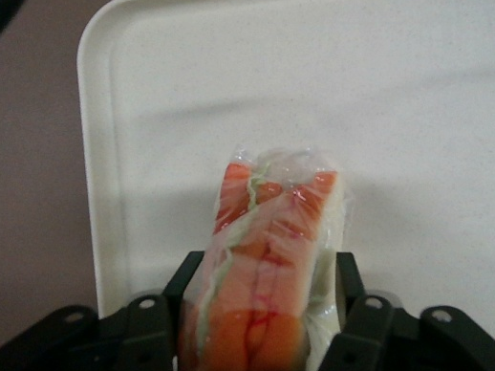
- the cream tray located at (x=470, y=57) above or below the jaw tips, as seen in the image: above
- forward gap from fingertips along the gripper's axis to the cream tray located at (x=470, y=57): 0.027 meters
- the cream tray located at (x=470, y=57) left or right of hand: right
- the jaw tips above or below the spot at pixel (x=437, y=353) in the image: above
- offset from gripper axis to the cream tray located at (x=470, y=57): 0.093 meters right, 0.093 meters up
